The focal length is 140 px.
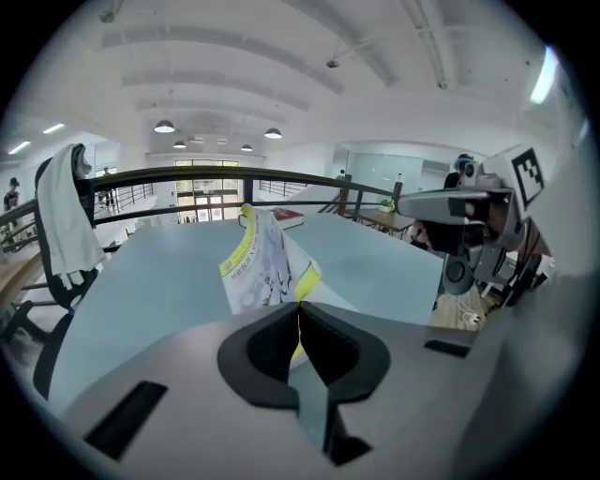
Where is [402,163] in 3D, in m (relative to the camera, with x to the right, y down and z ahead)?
(2.794, -1.995, 3.074)

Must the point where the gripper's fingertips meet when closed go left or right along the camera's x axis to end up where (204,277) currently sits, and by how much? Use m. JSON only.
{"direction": "left", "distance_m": 0.233}

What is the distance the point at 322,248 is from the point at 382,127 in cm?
389.8

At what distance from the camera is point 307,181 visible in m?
1.094

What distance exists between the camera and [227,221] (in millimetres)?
642

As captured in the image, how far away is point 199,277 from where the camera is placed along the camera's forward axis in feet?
0.942

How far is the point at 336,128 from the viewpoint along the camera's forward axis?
11.482 ft

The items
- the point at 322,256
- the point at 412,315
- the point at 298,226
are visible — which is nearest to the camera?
the point at 412,315

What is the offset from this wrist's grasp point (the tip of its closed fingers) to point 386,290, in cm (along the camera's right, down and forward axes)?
(21.7, 8.4, 20.8)

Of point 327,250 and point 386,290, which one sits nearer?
point 386,290

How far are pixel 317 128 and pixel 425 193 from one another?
5.185 m

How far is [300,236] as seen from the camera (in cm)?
58.1

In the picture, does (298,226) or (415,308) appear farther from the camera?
(298,226)

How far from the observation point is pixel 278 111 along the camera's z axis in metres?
3.960

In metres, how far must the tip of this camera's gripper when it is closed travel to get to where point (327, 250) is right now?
0.392

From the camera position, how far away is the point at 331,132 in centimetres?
365.0

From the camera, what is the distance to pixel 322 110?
3.533 meters

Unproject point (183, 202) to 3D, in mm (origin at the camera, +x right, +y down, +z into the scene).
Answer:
(-5268, -1598, 5278)

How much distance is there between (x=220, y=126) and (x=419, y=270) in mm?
6618

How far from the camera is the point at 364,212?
1.451 meters

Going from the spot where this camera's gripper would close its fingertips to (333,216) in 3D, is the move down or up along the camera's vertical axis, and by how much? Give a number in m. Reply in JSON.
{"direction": "up", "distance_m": 0.205}

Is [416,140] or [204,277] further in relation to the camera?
[416,140]

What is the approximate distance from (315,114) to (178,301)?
553.4cm

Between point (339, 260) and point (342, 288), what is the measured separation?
0.133 metres

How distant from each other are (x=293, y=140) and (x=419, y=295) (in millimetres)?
5935

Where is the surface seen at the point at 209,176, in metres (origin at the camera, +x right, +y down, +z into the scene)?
(-0.508, -0.343, 0.687)

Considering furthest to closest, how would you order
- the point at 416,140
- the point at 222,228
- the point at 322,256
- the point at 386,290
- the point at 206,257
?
the point at 416,140
the point at 222,228
the point at 322,256
the point at 206,257
the point at 386,290
